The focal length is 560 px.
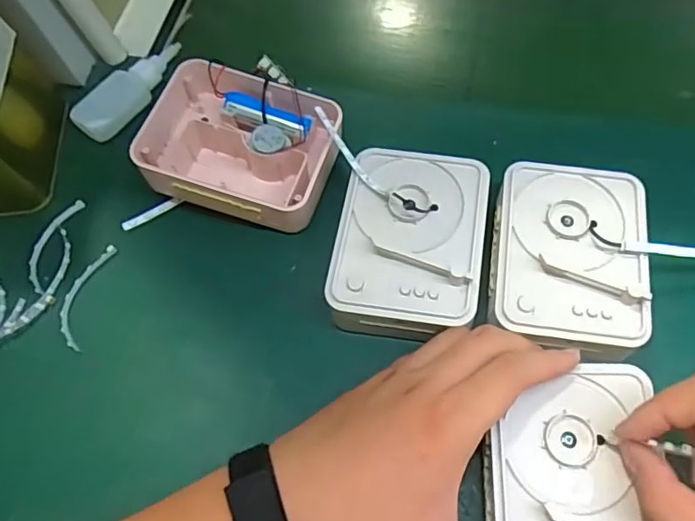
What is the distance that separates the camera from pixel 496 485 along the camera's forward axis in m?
0.303

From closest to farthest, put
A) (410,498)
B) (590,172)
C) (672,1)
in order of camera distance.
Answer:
1. (410,498)
2. (590,172)
3. (672,1)

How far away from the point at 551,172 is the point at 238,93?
23.9 centimetres

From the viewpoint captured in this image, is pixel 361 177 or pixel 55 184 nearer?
pixel 361 177

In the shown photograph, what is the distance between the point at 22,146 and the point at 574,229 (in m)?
0.406

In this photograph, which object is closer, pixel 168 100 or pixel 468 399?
pixel 468 399

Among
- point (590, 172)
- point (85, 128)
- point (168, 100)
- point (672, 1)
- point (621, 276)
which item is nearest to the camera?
point (621, 276)

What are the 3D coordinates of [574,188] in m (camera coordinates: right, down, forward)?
(0.156, -0.049, 0.369)

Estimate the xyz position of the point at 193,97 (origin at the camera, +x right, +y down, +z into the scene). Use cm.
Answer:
(-11.8, -12.7, 45.0)

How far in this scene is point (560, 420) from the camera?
1.025ft

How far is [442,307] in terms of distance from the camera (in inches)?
13.72

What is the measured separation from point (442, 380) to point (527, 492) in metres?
0.078

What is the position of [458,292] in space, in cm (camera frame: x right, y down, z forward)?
(7.1, 2.0, 34.9)

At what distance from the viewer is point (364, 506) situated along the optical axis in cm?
27.5

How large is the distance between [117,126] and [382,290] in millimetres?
274

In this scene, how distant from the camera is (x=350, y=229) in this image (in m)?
0.374

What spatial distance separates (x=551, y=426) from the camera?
312 millimetres

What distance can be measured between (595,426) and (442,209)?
165 mm

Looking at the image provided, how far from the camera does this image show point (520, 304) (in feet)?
1.119

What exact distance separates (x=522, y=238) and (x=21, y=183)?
36.5cm

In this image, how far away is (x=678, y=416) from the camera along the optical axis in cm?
25.2

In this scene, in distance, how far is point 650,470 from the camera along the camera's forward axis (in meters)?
0.265

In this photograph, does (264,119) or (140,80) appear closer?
(264,119)
